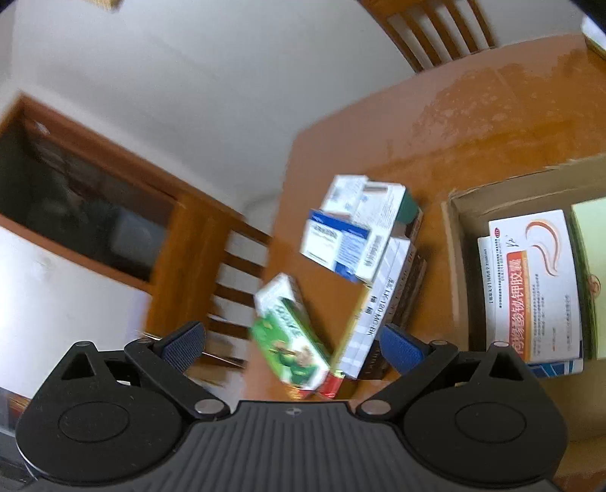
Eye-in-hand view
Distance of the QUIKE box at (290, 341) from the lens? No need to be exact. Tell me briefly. The QUIKE box at (290, 341) sits about 0.36 m away.
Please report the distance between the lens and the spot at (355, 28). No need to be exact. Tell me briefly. About 0.76 m from the camera.
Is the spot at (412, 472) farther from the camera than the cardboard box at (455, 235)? No.
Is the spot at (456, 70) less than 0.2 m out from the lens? No.
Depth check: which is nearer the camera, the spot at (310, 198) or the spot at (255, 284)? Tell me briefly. The nearer one is the spot at (310, 198).
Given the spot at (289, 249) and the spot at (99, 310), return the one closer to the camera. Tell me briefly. I'd say the spot at (289, 249).
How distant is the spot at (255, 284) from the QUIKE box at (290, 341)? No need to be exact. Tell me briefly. About 1.47 m apart.
